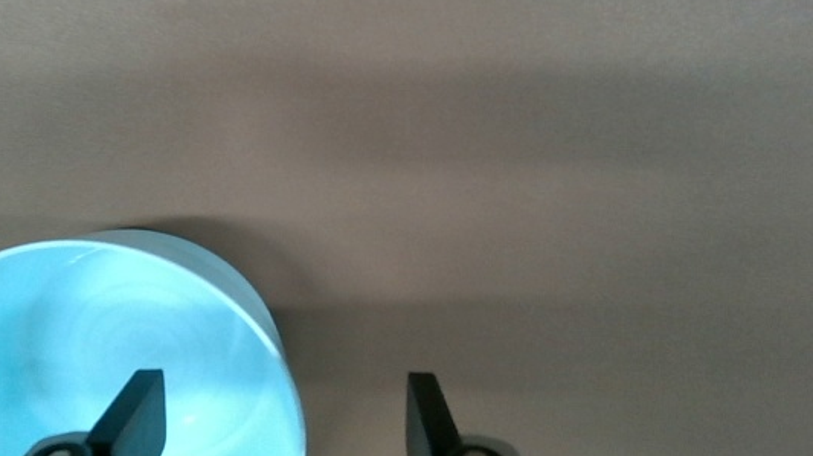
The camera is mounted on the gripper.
How much farther forward along the gripper's axis is the blue bowl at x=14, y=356 than the fingertips? Give it in millimetres. 37 mm
Relative to the gripper, how far over to the left or right is the blue bowl? Give it in millimetres. left by 96 mm
